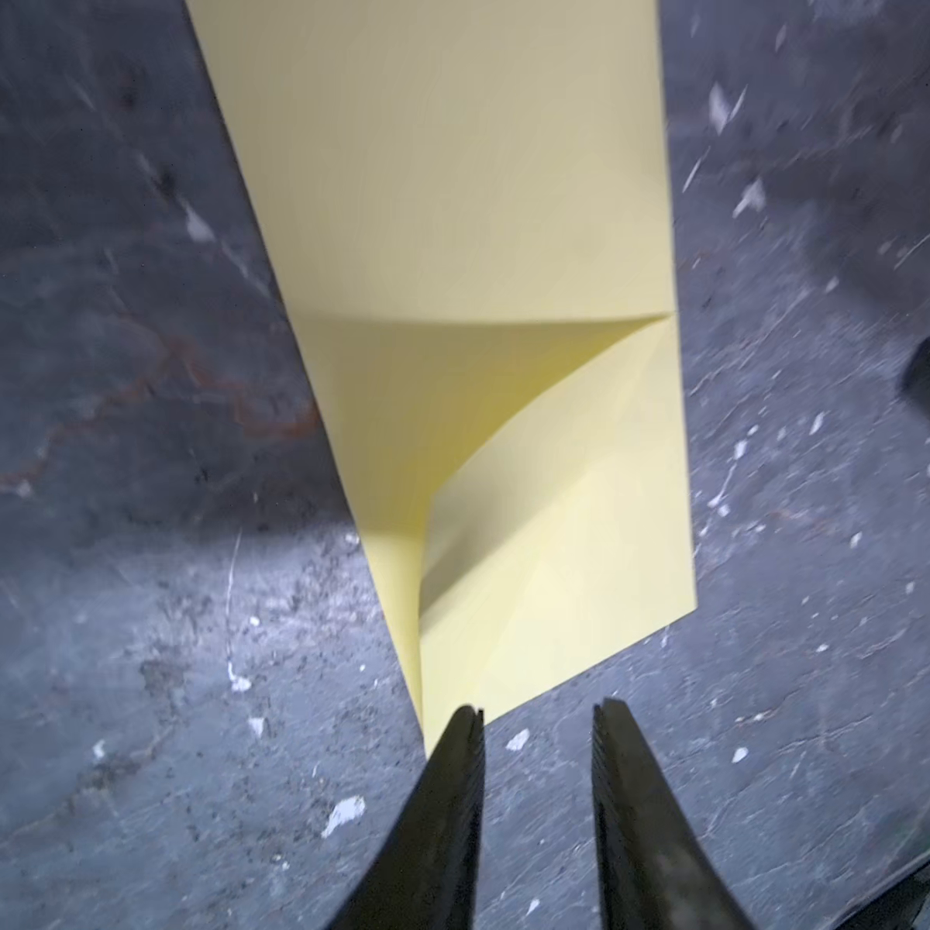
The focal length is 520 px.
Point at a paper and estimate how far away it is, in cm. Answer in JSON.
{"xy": [450, 133], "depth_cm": 11.2}
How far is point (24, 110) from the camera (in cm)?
8.4
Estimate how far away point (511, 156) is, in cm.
11.8
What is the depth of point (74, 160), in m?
0.088
